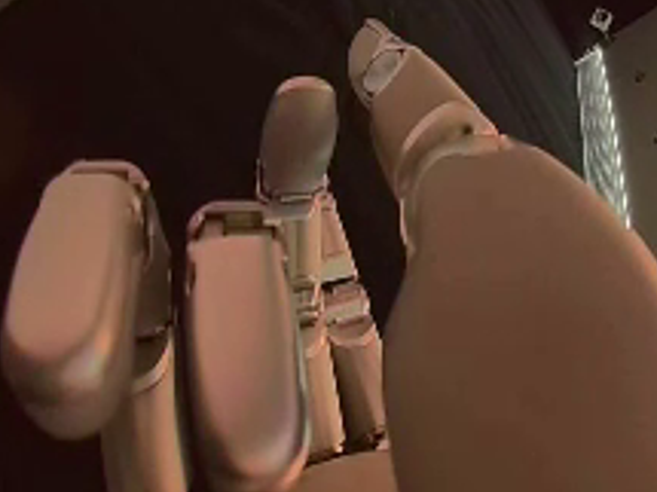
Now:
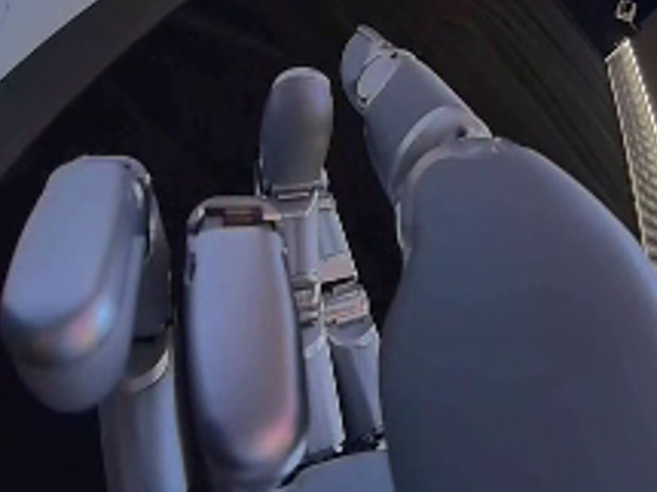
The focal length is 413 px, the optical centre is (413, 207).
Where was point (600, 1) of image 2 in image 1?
[578, 2]
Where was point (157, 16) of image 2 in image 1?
out of view
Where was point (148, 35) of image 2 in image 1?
out of view
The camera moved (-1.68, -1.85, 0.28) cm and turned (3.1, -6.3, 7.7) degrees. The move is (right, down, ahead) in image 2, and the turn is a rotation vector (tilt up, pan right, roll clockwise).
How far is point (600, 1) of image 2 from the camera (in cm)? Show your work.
In image 1: (578, 2)
Lens distortion: too large to triangulate
Depth by eye ~ 308.8 cm
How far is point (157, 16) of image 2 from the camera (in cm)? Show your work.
In image 1: out of view, so can't triangulate
Depth by eye ~ 33.9 cm
